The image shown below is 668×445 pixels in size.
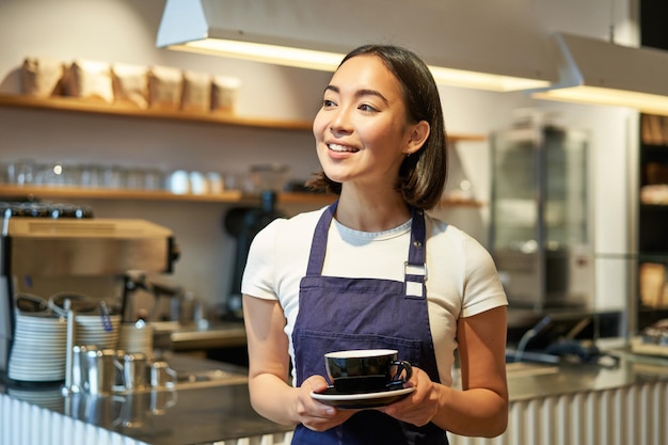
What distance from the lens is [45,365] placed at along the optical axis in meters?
3.17

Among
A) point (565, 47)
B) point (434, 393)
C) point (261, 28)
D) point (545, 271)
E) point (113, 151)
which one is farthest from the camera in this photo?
point (545, 271)

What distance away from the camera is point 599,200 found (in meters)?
7.54

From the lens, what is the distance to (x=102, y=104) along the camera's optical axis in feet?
16.8

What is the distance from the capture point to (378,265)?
67.7 inches

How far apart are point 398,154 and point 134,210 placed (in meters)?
3.98

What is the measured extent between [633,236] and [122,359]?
5.30 m

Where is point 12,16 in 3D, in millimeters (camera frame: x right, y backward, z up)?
(-1602, -5062, 1025)

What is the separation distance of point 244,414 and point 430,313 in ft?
3.69

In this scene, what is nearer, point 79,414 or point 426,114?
point 426,114

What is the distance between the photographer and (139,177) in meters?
5.32

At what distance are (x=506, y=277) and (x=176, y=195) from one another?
8.73 ft

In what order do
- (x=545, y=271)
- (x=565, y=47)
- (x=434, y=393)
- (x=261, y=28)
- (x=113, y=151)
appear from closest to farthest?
1. (x=434, y=393)
2. (x=261, y=28)
3. (x=565, y=47)
4. (x=113, y=151)
5. (x=545, y=271)

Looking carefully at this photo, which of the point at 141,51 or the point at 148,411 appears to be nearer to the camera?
the point at 148,411

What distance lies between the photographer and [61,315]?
3.23 m

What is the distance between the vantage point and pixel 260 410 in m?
1.74

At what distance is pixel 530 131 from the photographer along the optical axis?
6.92 meters

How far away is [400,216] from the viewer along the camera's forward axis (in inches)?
69.8

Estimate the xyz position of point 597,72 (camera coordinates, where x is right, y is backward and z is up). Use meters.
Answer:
(0.87, -3.35, 0.50)

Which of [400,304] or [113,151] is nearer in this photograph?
[400,304]

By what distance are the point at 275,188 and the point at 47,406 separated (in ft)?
10.4

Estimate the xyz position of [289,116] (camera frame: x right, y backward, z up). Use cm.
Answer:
(-27, -609, 63)

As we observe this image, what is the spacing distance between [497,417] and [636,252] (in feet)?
20.0
